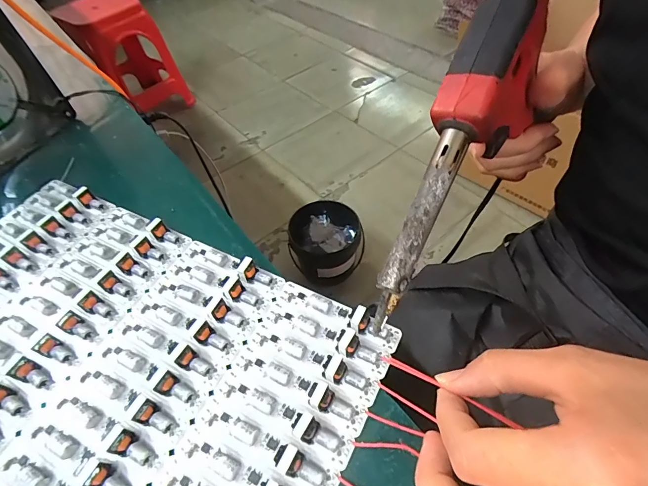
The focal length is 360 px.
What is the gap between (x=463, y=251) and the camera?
1122mm

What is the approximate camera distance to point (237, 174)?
4.770 ft

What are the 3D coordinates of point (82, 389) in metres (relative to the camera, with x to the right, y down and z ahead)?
(-0.130, 0.079, 0.195)

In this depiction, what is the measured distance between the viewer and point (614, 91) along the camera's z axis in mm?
205

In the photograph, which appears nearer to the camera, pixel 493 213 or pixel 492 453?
pixel 492 453

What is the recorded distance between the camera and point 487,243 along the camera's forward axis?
1113 mm

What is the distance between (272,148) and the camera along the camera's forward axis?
4.947 ft

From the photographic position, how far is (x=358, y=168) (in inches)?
53.99

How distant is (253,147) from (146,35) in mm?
856

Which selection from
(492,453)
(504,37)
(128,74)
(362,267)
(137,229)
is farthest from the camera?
(128,74)

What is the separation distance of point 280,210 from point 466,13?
146.7 centimetres

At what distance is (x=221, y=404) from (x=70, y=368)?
92 mm

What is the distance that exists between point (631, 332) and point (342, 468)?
0.203 meters

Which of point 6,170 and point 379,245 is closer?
point 6,170

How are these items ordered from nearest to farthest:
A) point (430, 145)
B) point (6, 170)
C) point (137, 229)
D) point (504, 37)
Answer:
point (504, 37) → point (137, 229) → point (6, 170) → point (430, 145)

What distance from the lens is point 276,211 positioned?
126.7 centimetres

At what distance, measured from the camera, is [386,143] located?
1.450m

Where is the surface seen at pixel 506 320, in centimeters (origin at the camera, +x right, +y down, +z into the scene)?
(15.1, 6.4, 30.0)

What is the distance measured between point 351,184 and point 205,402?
118.3cm

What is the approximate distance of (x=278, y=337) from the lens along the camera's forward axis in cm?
20.4

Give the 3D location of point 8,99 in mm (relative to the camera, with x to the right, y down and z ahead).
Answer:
(-270, -123, 309)

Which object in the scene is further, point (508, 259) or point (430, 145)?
point (430, 145)

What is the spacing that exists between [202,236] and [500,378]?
0.656 feet
